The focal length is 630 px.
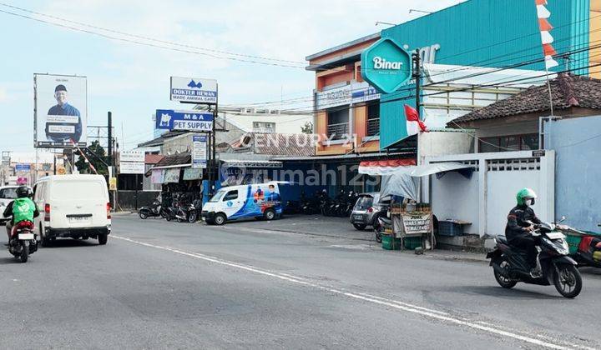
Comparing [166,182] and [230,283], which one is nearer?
[230,283]

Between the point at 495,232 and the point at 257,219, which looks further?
the point at 257,219

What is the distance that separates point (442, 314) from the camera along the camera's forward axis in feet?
27.0

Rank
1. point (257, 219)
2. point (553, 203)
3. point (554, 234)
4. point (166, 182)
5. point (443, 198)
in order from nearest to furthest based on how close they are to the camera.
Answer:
point (554, 234), point (553, 203), point (443, 198), point (257, 219), point (166, 182)

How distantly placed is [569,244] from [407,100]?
18.7 metres

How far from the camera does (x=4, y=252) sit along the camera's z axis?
1652cm

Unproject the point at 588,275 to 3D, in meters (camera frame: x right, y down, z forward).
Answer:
(5.91, 2.07, 13.02)

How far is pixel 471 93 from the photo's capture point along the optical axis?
83.2 feet

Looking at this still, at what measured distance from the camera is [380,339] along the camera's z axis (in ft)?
22.4

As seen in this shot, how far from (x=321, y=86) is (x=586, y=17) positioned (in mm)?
18112

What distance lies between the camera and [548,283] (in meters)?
9.92

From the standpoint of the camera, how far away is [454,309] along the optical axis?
862 cm

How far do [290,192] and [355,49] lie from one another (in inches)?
407

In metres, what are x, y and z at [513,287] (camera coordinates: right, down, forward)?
(3.65, 1.93, 10.83)

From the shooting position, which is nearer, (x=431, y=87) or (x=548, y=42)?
(x=548, y=42)

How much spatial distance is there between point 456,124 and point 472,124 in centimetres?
72

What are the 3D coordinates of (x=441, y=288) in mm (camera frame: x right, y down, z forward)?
(2365, 1916, 10648)

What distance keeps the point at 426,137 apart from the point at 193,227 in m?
13.8

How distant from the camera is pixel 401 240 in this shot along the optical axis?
19.2m

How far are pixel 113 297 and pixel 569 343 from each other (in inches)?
248

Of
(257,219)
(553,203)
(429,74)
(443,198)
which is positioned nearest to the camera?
(553,203)

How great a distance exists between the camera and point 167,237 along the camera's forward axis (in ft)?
74.0

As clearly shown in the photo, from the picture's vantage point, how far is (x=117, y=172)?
5631 centimetres
